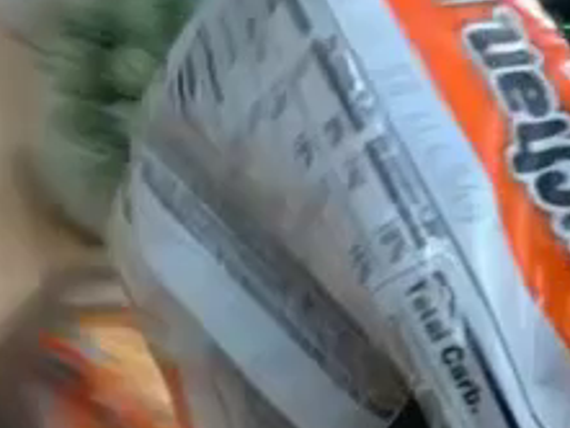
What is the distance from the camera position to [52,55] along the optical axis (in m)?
0.430

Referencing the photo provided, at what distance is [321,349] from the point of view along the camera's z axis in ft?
0.336

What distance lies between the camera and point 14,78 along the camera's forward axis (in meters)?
0.527

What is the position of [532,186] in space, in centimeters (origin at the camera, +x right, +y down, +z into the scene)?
(2.6, -0.3, 8.7)

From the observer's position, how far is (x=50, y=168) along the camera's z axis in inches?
17.69

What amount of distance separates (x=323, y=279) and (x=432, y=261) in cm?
1.8

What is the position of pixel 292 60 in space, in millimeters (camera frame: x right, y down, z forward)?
(1, -18, 103)

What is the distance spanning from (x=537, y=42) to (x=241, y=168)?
0.040 metres

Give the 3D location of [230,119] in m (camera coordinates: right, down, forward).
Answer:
(-0.007, -0.012, 0.112)

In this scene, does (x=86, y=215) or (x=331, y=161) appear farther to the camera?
(x=86, y=215)

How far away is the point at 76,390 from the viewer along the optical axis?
331mm

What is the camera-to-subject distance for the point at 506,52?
0.094 meters

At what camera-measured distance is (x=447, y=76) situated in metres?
0.093

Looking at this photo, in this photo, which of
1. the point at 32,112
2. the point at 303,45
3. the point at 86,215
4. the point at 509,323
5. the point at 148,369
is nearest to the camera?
the point at 509,323

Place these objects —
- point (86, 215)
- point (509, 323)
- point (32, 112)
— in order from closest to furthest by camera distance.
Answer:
point (509, 323) < point (86, 215) < point (32, 112)

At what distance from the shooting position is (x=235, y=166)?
0.112 meters

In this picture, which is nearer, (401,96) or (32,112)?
(401,96)

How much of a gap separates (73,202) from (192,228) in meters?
0.343

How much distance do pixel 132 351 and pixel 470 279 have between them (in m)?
0.276

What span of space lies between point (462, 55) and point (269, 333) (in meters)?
0.042

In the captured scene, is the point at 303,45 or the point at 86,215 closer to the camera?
the point at 303,45

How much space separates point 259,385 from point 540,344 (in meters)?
0.042

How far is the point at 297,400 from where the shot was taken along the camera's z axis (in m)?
0.105
